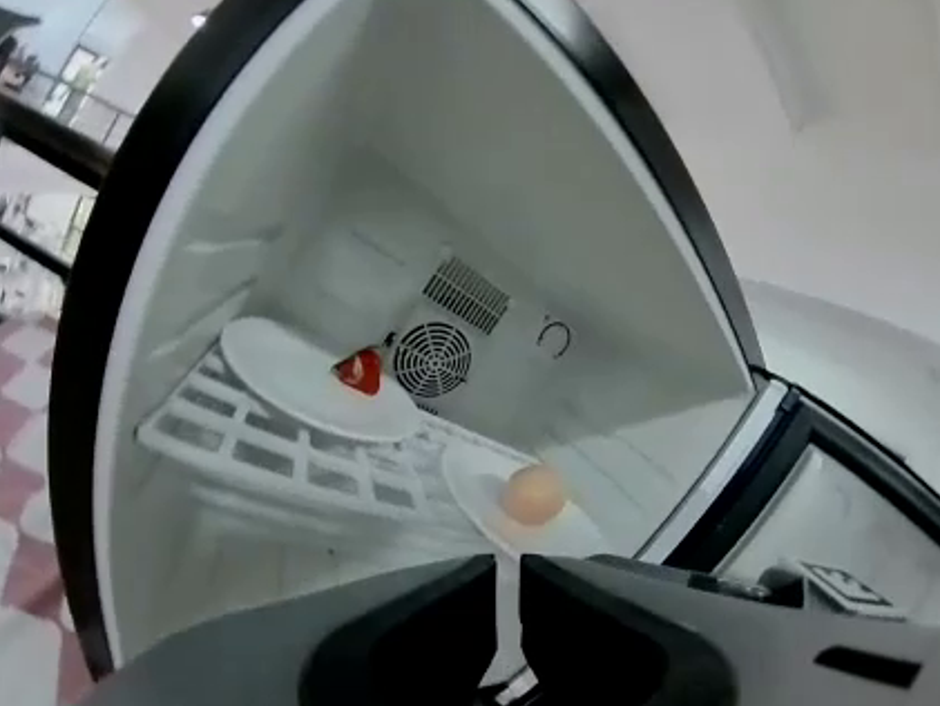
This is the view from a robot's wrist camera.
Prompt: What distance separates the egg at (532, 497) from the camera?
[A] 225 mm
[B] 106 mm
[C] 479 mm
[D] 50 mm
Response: A

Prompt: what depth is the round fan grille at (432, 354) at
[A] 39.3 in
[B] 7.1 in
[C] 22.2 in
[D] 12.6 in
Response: D

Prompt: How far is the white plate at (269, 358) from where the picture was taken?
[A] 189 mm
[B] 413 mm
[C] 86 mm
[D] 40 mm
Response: A

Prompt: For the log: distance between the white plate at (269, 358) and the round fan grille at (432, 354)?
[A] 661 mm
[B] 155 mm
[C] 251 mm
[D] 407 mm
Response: B

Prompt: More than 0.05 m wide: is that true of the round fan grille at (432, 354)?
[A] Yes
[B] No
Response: A

